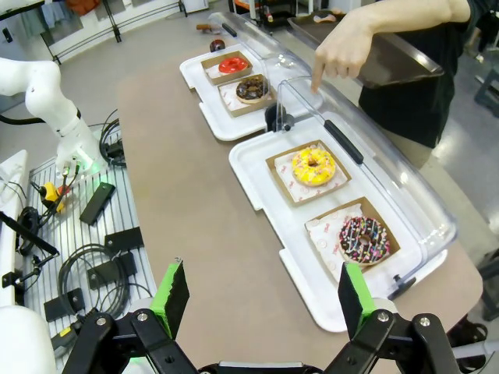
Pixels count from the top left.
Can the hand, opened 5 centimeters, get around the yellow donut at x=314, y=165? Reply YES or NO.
NO

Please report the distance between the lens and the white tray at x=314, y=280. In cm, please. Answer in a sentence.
The camera is 48.0 centimeters from the white tray at x=314, y=280.

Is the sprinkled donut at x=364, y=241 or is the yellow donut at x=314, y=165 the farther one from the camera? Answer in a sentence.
The yellow donut, it's more distant.

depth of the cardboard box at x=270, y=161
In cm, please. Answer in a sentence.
I'd say 62.8 centimeters.

